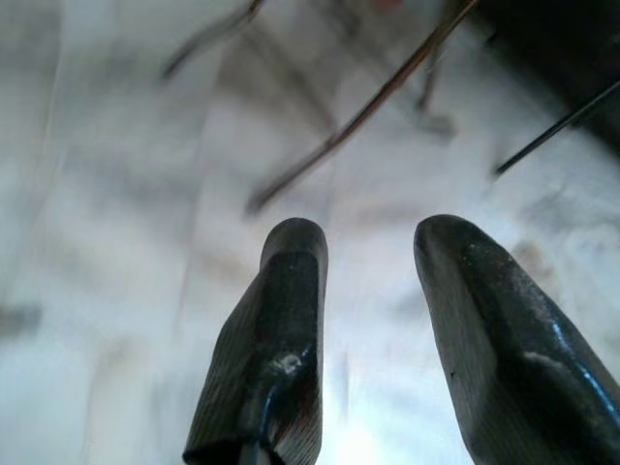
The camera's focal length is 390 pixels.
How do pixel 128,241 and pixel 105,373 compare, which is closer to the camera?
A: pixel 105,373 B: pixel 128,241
A
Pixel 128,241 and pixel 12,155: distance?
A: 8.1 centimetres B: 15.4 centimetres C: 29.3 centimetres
C
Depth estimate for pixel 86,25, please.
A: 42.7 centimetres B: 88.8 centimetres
B
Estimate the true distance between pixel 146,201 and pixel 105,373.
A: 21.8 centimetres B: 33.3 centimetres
B
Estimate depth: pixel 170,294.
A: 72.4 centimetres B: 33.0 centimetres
A
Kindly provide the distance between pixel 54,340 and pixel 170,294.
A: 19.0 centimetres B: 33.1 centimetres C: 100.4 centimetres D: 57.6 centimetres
A
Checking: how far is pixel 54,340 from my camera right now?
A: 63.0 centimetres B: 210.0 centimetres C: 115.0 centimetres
A
